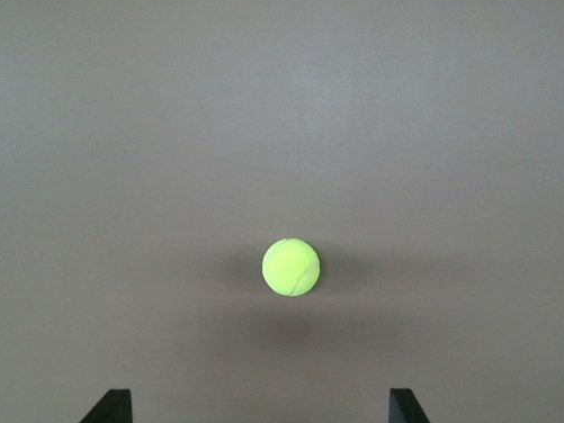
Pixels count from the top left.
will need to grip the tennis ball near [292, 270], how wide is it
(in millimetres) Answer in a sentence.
To fit around the tennis ball near [292, 270], the fingers should spread 63 mm.
